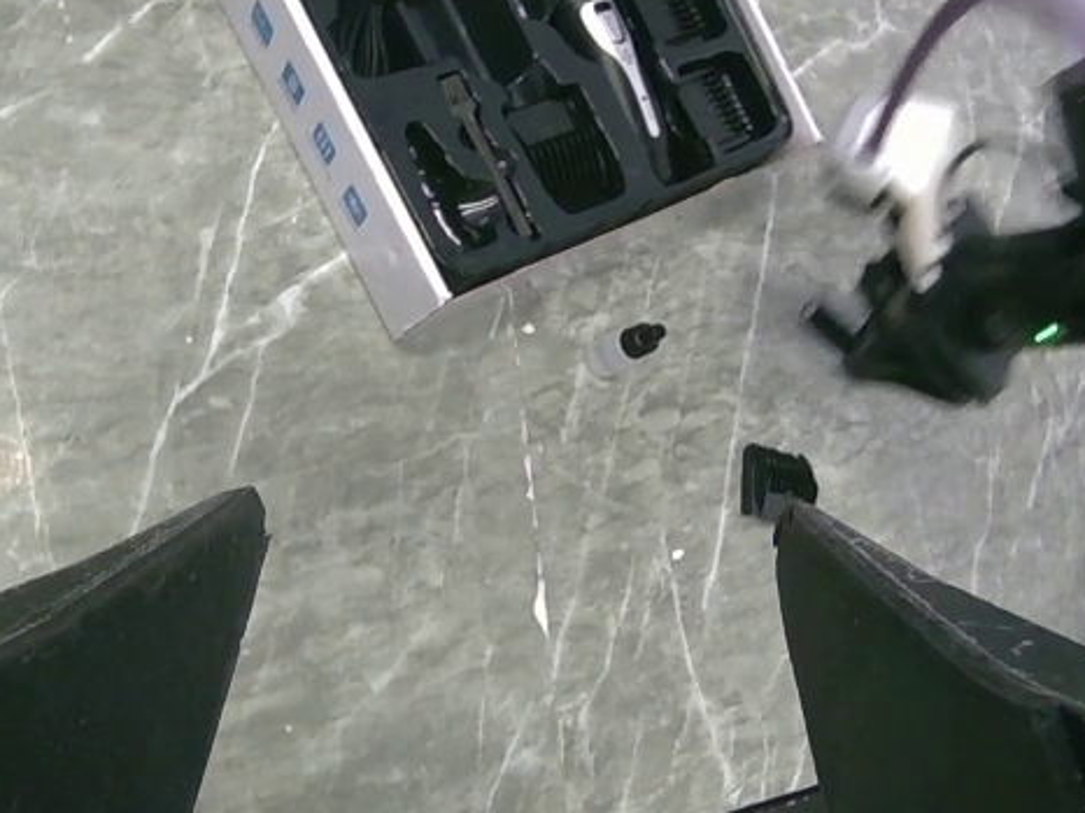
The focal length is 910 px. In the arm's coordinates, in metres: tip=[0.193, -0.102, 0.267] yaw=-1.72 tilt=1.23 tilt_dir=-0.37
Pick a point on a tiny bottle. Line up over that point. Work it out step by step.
Tiny bottle: pixel (615, 350)
Where the gripper would land: (204, 604)
Gap right in the image ≈ 0.183 m
Gap up in the image ≈ 0.135 m
Image right, in the arm's axes = (cos(yaw), sin(yaw)) = (cos(-1.72), sin(-1.72)) = (-0.149, -0.989)
Image up, in the arm's axes = (-sin(yaw), cos(yaw)) = (0.989, -0.149)
Move = gap right × image right + gap up × image up = 0.183 × (-0.149, -0.989) + 0.135 × (0.989, -0.149) = (0.106, -0.201) m
New position = tip + move = (0.193, -0.102) + (0.106, -0.201) = (0.299, -0.303) m
Length of the move = √(0.106² + (-0.201)²) = 0.227 m
Lined up before moving (within 0.02 m)? 0.227 ≥ 0.02, so no
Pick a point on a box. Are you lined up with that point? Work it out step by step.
Box: pixel (585, 136)
Where the gripper would land: (204, 604)
Gap right in the image ≈ 0.143 m
Gap up in the image ≈ 0.229 m
Image right, in the arm's axes = (cos(yaw), sin(yaw)) = (cos(-1.72), sin(-1.72)) = (-0.149, -0.989)
Image up, in the arm's axes = (-sin(yaw), cos(yaw)) = (0.989, -0.149)
Move = gap right × image right + gap up × image up = 0.143 × (-0.149, -0.989) + 0.229 × (0.989, -0.149) = (0.205, -0.176) m
New position = tip + move = (0.193, -0.102) + (0.205, -0.176) = (0.398, -0.278) m
Length of the move = √(0.205² + (-0.176)²) = 0.270 m
Lined up (within 0.02 m)? 0.270 ≥ 0.02, so no
